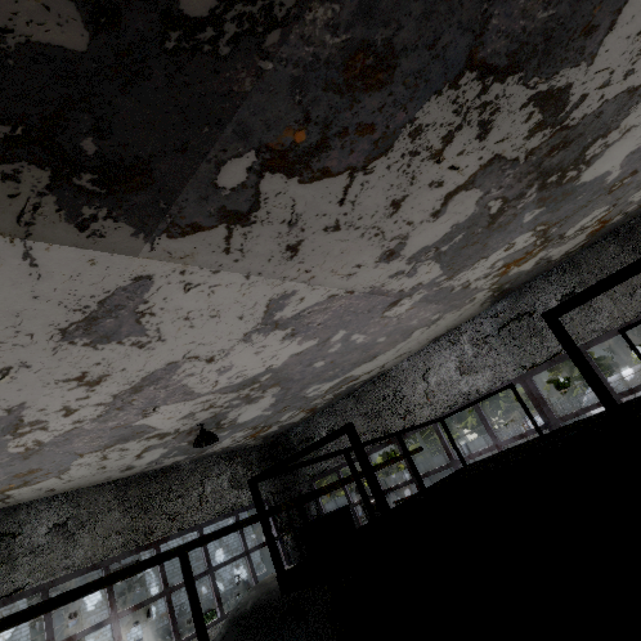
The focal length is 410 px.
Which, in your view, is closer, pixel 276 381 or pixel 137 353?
pixel 137 353

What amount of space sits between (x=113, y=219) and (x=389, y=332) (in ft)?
21.8

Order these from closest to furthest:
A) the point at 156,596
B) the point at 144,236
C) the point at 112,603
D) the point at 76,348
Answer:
the point at 144,236 < the point at 76,348 < the point at 112,603 < the point at 156,596

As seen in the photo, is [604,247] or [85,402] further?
[604,247]

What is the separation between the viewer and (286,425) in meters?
13.8

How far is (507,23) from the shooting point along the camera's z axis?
315cm

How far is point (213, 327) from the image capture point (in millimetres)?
5592

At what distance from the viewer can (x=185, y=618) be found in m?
27.4

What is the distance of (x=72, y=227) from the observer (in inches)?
126

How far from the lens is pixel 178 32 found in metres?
2.32

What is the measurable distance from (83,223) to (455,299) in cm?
730

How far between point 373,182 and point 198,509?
449 inches

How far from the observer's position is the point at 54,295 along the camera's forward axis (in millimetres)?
3804

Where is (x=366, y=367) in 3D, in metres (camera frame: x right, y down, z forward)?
(1.22, 1.25, 11.02)

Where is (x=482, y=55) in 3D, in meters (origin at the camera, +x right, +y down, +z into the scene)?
(1.30, -2.13, 3.32)

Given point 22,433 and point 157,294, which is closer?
point 157,294

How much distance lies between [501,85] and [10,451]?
833 centimetres

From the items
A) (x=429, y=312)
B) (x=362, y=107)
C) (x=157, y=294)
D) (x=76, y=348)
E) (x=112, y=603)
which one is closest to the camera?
(x=362, y=107)

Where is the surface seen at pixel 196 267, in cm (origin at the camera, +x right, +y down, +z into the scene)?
(-129, -56, 427)

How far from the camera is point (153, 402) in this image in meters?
7.16

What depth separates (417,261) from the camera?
20.8 feet

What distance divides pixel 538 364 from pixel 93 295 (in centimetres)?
940

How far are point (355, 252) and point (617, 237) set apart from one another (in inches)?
272
